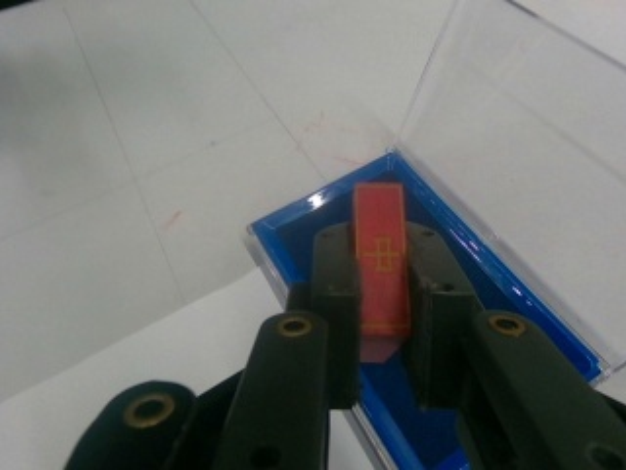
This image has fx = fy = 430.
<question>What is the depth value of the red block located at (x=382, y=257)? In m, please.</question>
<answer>It's 0.091 metres away.</answer>
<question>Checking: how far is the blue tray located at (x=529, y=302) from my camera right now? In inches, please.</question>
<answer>The camera is 6.4 inches from the blue tray located at (x=529, y=302).</answer>
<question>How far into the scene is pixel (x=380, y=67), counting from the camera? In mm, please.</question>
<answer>280 millimetres or so.</answer>
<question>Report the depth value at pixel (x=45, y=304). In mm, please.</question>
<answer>About 213 millimetres from the camera.</answer>
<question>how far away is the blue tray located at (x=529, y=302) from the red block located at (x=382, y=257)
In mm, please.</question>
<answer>About 103 millimetres, straight-line.</answer>
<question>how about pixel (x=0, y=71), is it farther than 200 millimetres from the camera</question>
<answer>yes</answer>
